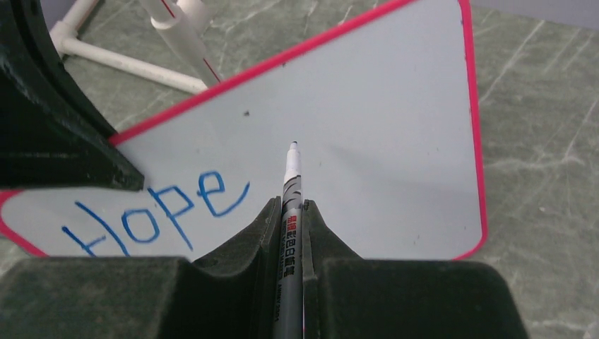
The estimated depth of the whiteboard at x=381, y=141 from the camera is 24.9 cm.
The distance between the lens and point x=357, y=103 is 23.0 cm.
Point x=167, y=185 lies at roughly 22.8 cm from the camera.
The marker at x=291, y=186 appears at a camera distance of 15.4 cm.
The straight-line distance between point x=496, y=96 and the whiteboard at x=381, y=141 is 26.5 cm.
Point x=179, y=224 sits 24.7 cm from the camera.
